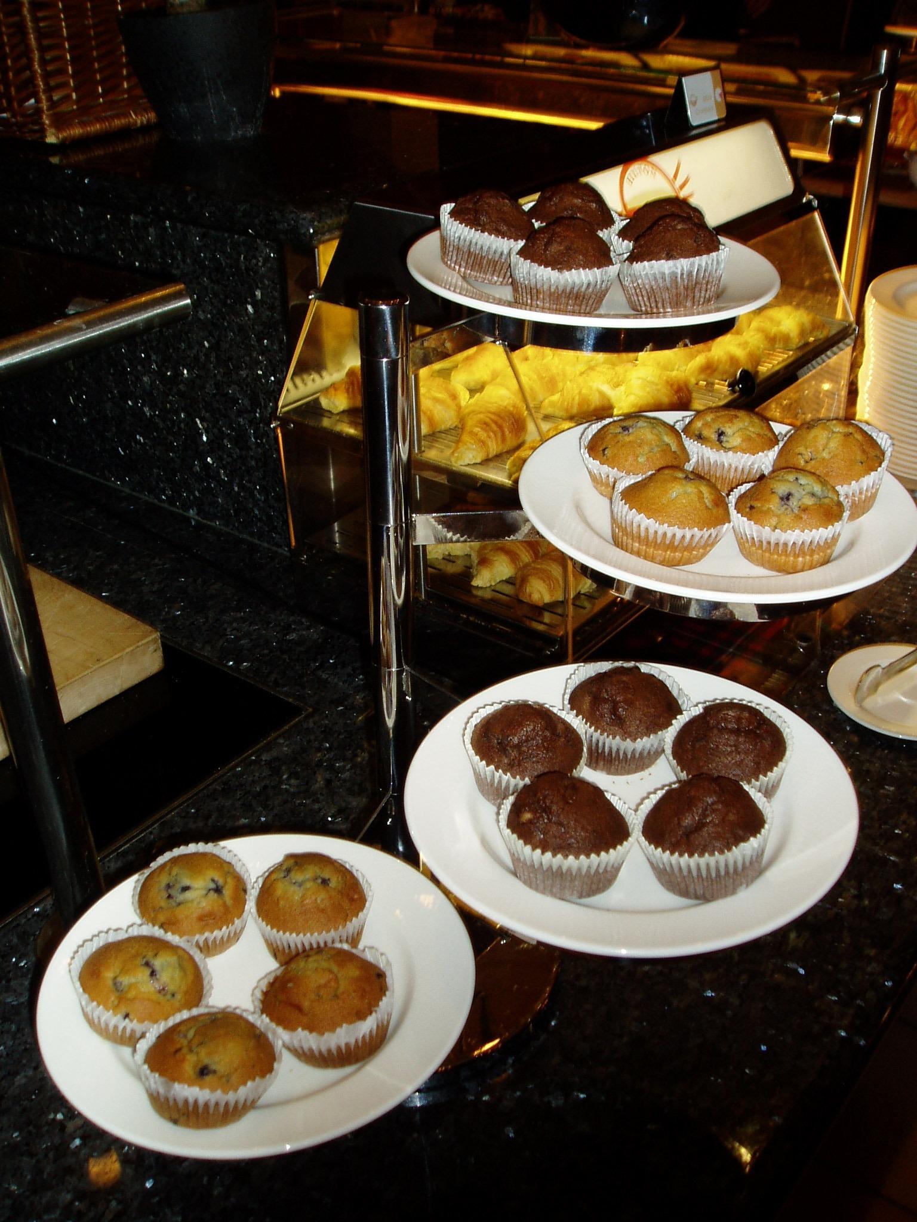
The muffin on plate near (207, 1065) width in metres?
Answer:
~0.075 m
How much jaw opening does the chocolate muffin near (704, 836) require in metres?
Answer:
~0.074 m
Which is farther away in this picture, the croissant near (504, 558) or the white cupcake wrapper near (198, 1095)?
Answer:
the croissant
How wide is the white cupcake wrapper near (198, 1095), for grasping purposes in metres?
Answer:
~0.073 m
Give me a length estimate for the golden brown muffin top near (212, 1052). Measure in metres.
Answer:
~0.067 m
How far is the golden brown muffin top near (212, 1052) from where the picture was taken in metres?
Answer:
~0.875 m
